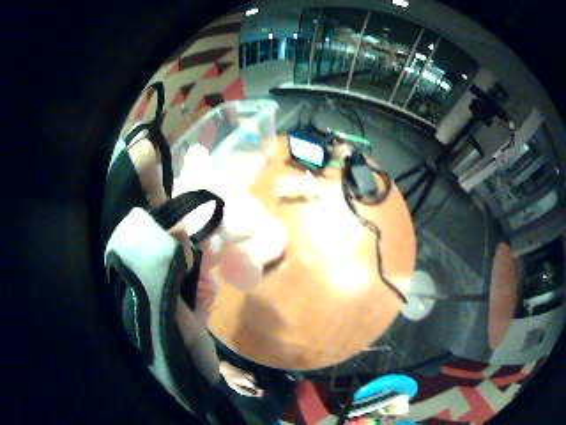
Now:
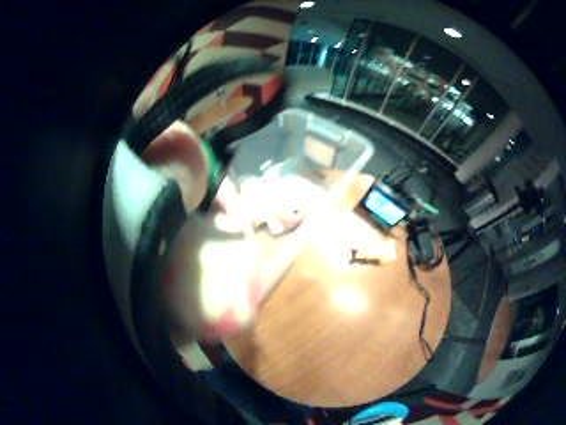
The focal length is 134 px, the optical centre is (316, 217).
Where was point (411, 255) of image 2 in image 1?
[347, 191]
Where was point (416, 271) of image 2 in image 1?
[355, 205]
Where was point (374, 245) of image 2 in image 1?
[302, 188]
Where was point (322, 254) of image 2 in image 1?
[258, 203]
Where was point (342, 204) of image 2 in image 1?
[277, 164]
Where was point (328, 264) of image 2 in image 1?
[262, 210]
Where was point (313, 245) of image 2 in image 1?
[251, 197]
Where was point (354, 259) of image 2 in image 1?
[285, 203]
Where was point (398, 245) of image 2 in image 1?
[331, 187]
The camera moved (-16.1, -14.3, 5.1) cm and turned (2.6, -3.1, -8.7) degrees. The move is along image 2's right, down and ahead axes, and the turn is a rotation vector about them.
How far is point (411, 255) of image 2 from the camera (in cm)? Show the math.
Same point in image 1: (347, 191)
Lens distortion: too large to triangulate
Depth ≈ 32.4 cm
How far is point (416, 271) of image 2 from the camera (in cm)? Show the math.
Same point in image 1: (355, 205)
Lens distortion: too large to triangulate
Depth ≈ 30.7 cm
